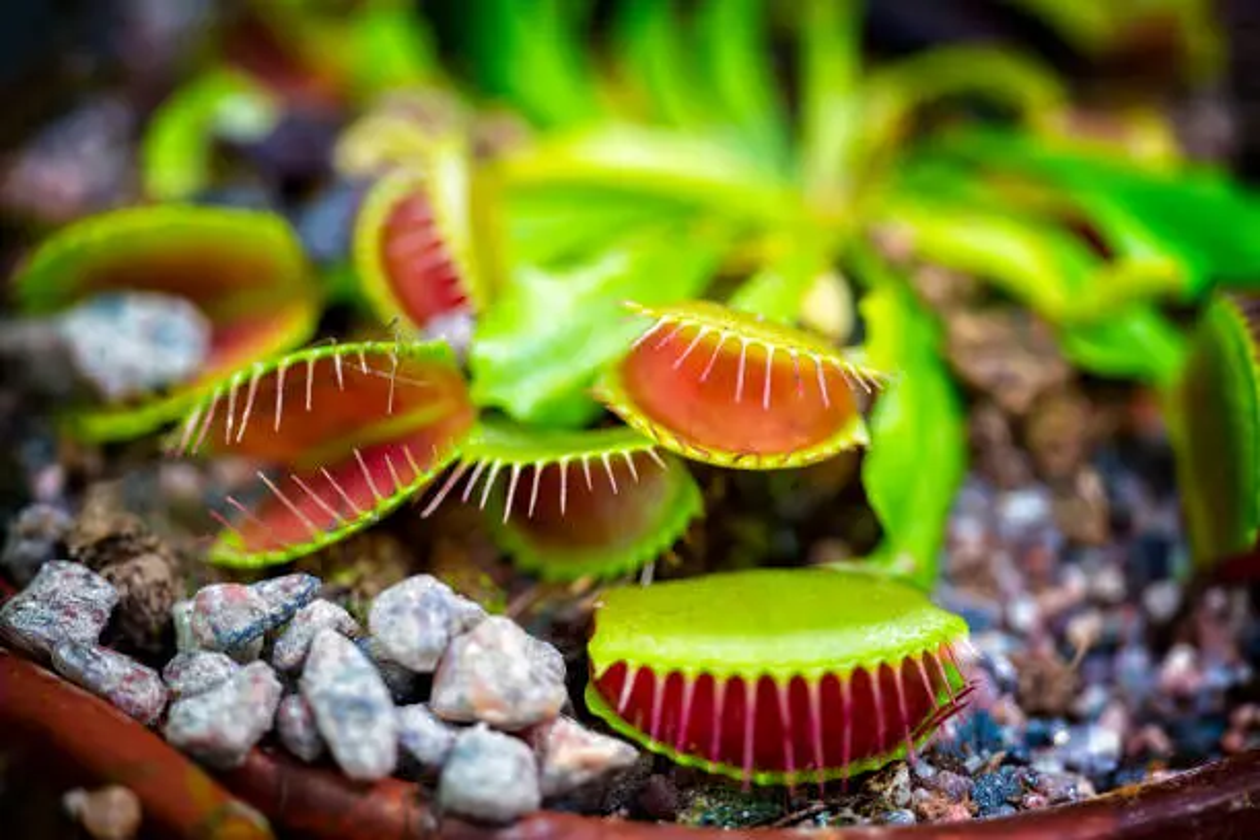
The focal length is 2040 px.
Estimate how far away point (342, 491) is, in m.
0.118
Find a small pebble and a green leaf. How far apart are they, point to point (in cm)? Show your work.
Small pebble: at (134, 342), depth ≈ 13.8 cm
Green leaf: at (911, 433), depth ≈ 12.8 cm
Difference in the image plane ≈ 5.2 cm
Depth difference = 13.8 - 12.8 = 1.0 cm
Straight-line distance = sqrt(difference in the image plane^2 + depth difference^2) = sqrt(5.2^2 + 1.0^2) = 5.3 cm
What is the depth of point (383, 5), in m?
0.170
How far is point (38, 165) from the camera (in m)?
0.165
